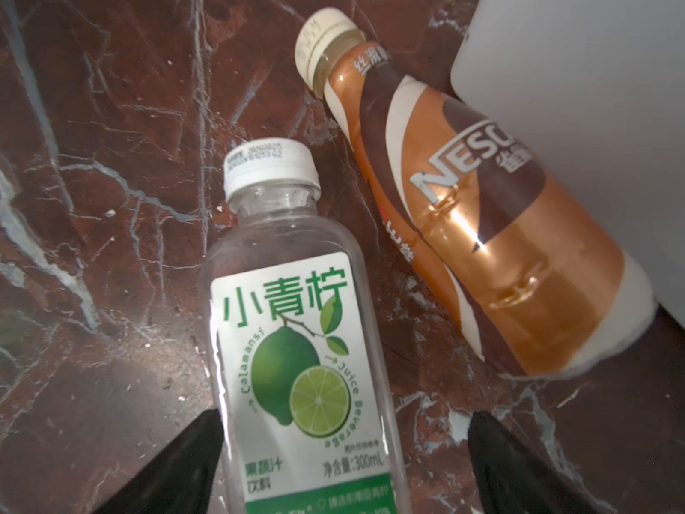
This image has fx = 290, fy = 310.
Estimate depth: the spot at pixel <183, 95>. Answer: Relative to the camera, the spot at pixel <183, 95> sits at a depth of 6.2 inches.
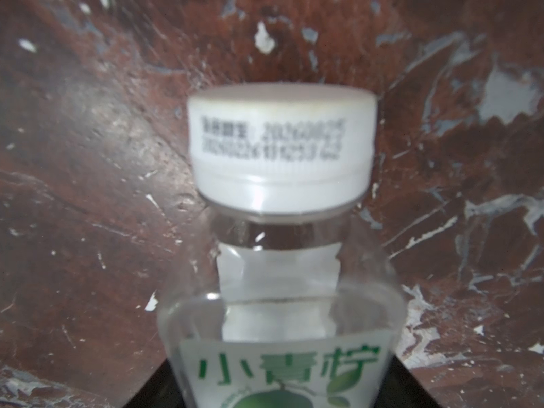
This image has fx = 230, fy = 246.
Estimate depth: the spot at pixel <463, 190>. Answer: Relative to the camera, the spot at pixel <463, 190> sits at a depth of 3.4 inches.
